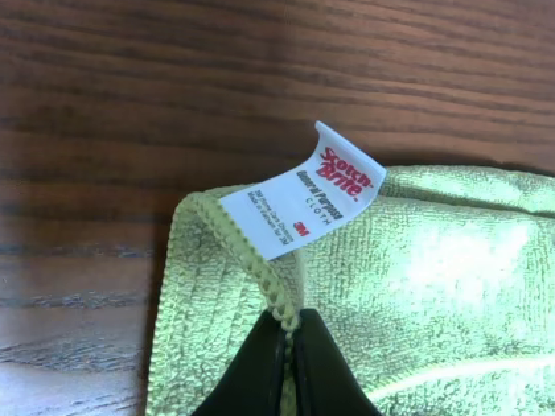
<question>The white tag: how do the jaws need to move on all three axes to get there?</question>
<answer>0.1 inches to the right, then 0.3 inches up, then 1.6 inches forward</answer>
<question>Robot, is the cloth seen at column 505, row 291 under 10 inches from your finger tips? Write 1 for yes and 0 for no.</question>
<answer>1</answer>
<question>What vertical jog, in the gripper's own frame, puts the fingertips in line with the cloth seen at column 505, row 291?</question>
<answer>1.9 inches down</answer>
